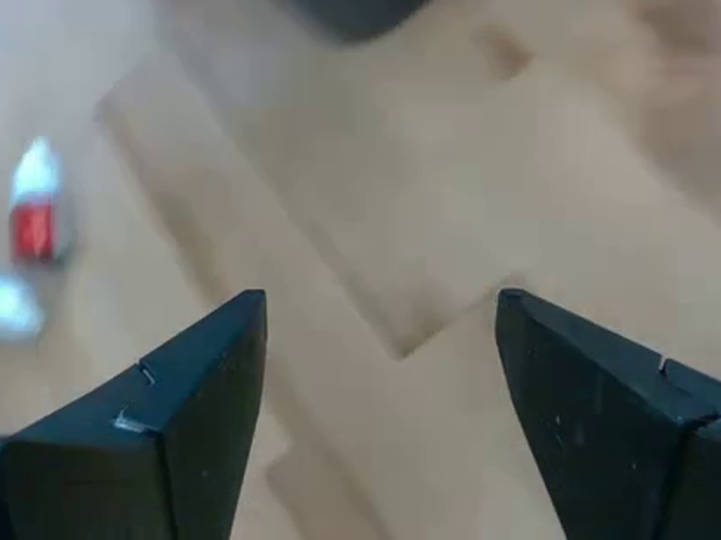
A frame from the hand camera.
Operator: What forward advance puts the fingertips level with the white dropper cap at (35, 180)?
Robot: 11.3 cm
